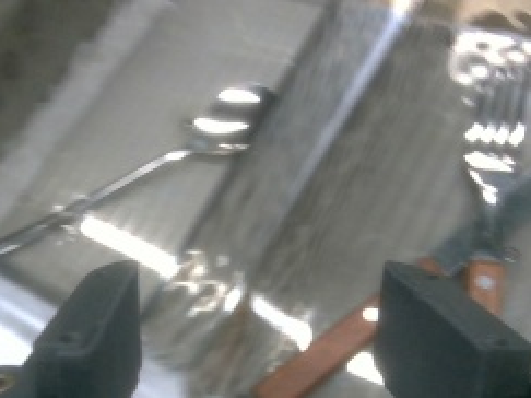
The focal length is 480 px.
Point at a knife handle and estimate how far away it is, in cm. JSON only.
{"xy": [304, 372], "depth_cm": 20.8}
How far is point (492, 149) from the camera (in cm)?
23.9
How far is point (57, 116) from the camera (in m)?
0.307
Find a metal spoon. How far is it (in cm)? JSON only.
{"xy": [223, 127], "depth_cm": 27.6}
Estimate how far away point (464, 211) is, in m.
0.228
